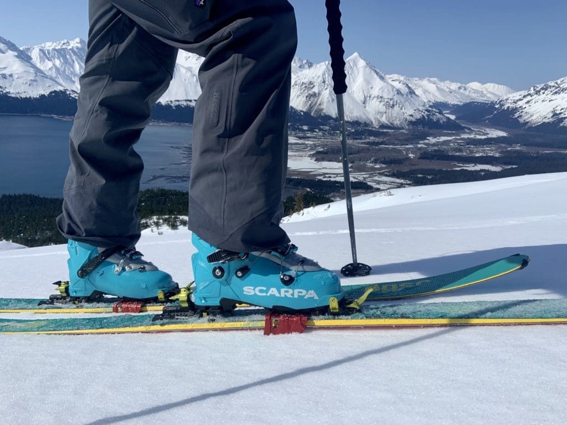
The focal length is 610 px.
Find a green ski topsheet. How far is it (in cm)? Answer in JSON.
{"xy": [442, 279], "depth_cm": 133.8}
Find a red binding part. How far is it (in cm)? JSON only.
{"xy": [284, 324], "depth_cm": 112.2}
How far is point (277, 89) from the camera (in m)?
1.113
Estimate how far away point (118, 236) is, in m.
1.378
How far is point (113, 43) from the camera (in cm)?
128.8
